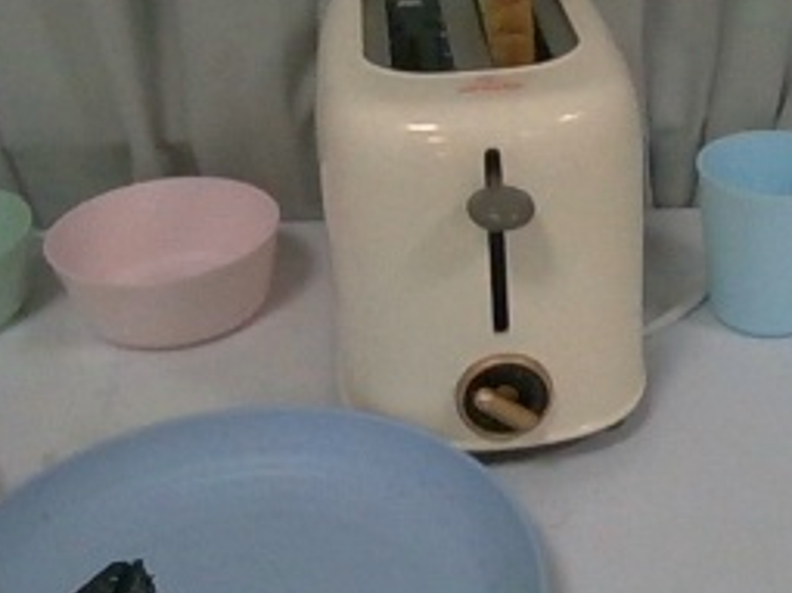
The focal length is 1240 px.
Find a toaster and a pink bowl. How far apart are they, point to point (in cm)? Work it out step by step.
Toaster: at (486, 190), depth ~ 45.7 cm
Pink bowl: at (175, 231), depth ~ 68.2 cm
Offset in the image plane ~ 17.5 cm
Depth offset = 68.2 - 45.7 = 22.5 cm
Distance = sqrt(offset in the image plane**2 + depth offset**2) = sqrt(17.5**2 + 22.5**2) = 28.5 cm
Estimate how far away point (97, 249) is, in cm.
65.8
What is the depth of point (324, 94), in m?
0.50
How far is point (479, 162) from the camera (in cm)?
45.9
